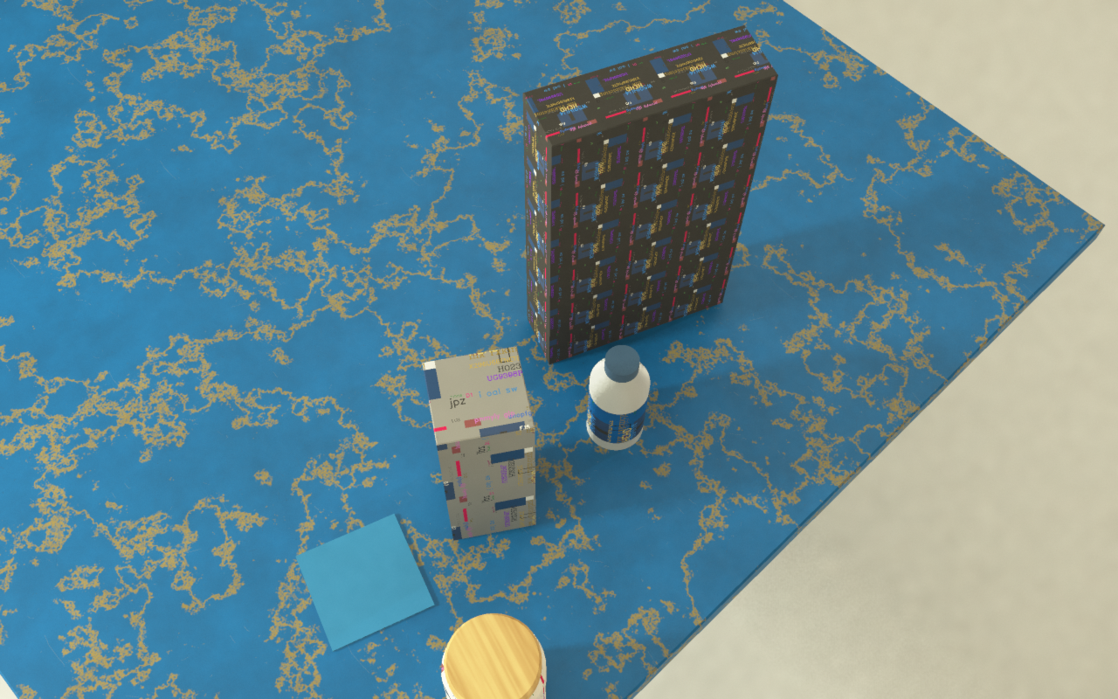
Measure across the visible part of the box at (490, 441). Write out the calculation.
Real size ≈ 7.4 cm
Opposite edges: (437, 451), (534, 434)
Size in the image = √((534 - 437)² + (451 - 434)²) = 98 px
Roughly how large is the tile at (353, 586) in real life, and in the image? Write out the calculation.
Real size ≈ 9.2 cm
Opposite edges: (314, 603), (414, 560)
Size in the image = √((414 - 314)² + (603 - 560)²) = 109 px
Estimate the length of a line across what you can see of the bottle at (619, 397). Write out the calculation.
Real size ≈ 5.1 cm
Opposite edges: (589, 395), (647, 399)
Size in the image = √((647 - 589)² + (399 - 395)²) = 58 px
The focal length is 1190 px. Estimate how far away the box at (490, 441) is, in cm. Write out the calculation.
Depth = focal length · real size / size in the image = 1190 · 7.4 / 98 = 89.9 cm
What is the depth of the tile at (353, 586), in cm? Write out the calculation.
Depth = focal length · real size / size in the image = 1190 · 9.2 / 109 = 100.4 cm
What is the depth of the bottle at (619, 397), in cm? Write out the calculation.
Depth = focal length · real size / size in the image = 1190 · 5.1 / 58 = 104.6 cm
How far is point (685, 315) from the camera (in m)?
1.182
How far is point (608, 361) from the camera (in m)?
1.015
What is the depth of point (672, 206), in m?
1.005
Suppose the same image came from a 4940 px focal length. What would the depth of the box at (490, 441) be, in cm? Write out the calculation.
Depth = focal length · real size / size in the image = 4940 · 7.4 / 98 = 373.0 cm
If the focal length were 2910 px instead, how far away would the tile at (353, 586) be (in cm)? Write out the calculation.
Depth = focal length · real size / size in the image = 2910 · 9.2 / 109 = 245.6 cm
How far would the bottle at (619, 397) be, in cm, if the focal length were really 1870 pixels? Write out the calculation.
Depth = focal length · real size / size in the image = 1870 · 5.1 / 58 = 164.4 cm
